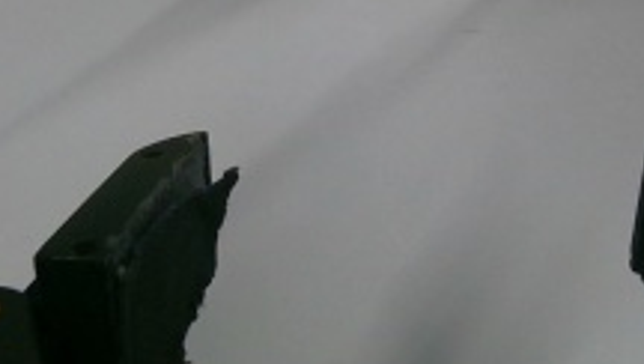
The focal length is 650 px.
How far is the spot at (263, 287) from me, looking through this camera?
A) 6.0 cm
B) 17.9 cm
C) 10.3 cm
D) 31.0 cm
B
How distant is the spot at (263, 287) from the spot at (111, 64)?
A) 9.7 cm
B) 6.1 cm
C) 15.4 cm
A
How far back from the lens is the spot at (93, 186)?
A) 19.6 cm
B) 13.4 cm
A
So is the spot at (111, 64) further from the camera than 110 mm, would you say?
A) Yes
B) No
A
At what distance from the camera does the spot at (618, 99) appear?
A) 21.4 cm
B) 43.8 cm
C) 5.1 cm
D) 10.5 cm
A
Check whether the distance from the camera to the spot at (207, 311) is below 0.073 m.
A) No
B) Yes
A
